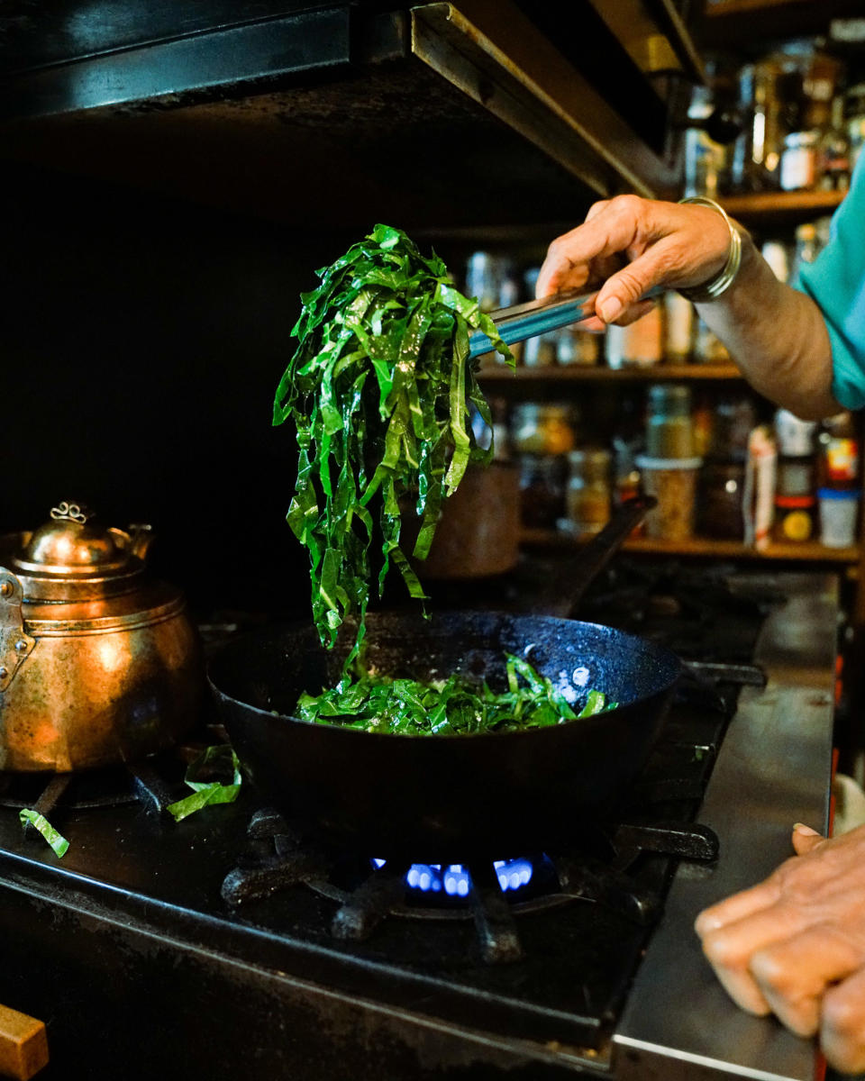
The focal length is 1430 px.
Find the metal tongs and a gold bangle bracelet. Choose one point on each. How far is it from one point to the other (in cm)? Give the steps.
Metal tongs: pixel (540, 318), depth ≈ 93.6 cm
Gold bangle bracelet: pixel (729, 265), depth ≈ 112.3 cm
Difference in the image plane ≈ 17.7 cm
Depth difference = 112.3 - 93.6 = 18.7 cm
Total distance = √(difference in the image plane² + depth difference²) = √(17.7² + 18.7²) = 25.7 cm
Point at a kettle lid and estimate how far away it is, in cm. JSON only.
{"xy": [77, 557], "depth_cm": 92.3}
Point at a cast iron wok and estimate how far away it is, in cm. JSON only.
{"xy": [448, 768], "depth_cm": 75.0}
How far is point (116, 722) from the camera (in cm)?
90.5
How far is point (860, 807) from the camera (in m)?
1.239
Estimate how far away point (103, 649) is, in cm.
89.7
